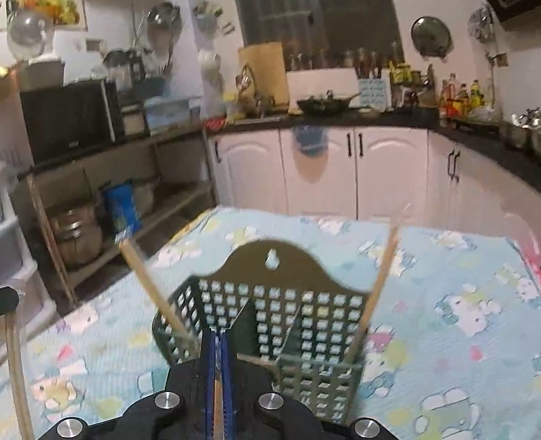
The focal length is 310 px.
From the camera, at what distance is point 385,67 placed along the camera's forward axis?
184.9 cm

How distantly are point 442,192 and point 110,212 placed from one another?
4.735 feet

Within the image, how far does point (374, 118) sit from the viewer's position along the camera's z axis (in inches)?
59.54

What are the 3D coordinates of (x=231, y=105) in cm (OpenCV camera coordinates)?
(-25.0, -81.9, 210.1)

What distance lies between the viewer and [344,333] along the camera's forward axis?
264 mm

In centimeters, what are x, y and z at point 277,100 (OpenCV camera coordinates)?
(7.3, -84.3, 207.8)

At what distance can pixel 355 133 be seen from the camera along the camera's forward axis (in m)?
1.558

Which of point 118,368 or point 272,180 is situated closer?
point 118,368

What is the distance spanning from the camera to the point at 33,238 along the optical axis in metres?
0.918

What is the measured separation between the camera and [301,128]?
157.8cm

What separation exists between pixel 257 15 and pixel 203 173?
4.576ft

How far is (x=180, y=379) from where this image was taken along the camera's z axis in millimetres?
83

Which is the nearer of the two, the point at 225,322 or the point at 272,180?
the point at 225,322

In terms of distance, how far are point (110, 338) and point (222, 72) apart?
214.8 centimetres

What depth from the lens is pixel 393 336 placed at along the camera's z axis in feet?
1.137

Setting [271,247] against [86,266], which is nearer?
[271,247]

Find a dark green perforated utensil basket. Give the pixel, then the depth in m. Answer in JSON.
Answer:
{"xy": [269, 330], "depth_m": 0.288}

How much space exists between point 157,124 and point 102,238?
63.3 centimetres
